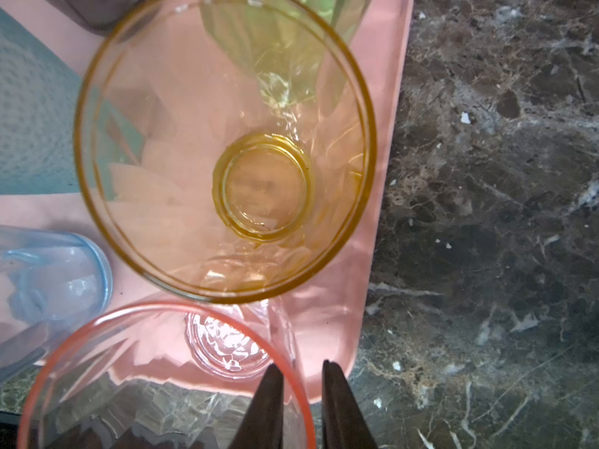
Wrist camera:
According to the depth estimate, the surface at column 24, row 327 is 106 mm from the camera.
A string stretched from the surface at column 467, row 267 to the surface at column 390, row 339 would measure 69 mm.
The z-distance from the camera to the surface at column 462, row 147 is 168 mm.
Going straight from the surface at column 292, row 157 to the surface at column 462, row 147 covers 113 mm.
